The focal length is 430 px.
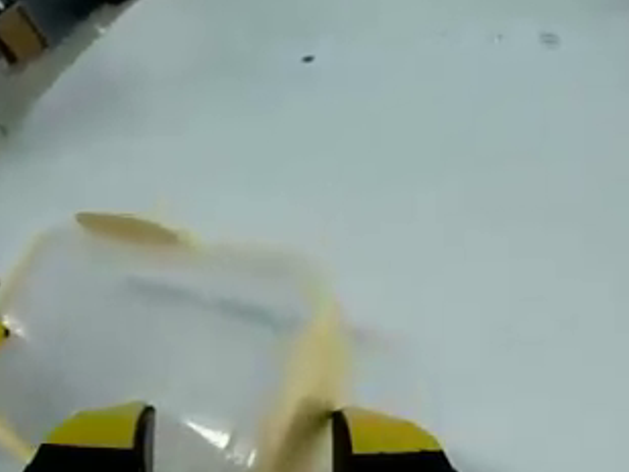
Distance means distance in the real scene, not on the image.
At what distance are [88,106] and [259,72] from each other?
25.1 centimetres

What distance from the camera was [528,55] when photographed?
11.04 inches

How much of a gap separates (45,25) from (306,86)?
16.336 ft

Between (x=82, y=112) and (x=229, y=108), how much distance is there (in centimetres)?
24.4

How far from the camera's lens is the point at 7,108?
3063 millimetres

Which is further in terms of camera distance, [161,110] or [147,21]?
[147,21]

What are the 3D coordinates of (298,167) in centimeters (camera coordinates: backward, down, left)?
(-28.0, -4.4, 1.0)

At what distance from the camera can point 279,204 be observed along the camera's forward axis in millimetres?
265

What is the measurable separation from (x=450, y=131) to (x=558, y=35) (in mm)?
153

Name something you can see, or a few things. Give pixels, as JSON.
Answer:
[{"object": "yellow latch", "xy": [127, 228]}]

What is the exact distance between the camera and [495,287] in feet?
0.633

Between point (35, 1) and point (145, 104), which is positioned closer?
point (145, 104)

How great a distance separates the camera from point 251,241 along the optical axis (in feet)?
0.833

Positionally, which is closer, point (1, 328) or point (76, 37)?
point (1, 328)

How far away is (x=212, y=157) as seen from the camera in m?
0.315

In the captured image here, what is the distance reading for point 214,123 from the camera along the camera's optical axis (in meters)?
0.343

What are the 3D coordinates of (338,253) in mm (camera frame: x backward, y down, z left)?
(-231, 9, -13)

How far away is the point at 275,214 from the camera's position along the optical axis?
261mm
